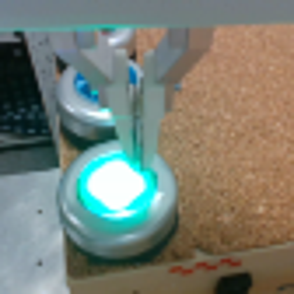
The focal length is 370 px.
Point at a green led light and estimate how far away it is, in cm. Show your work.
Location: (110, 187)
Endpoints: (88, 169), (146, 208)
Apparent size = sqrt((146 - 88)**2 + (208 - 169)**2) = 70 px
Actual size ~ 3.9 cm
Distance = focal length * actual size / apparent size = 370 * 3.9 / 70 = 20.6 cm
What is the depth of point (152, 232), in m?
0.19
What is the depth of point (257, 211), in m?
0.23
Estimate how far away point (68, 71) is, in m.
0.25
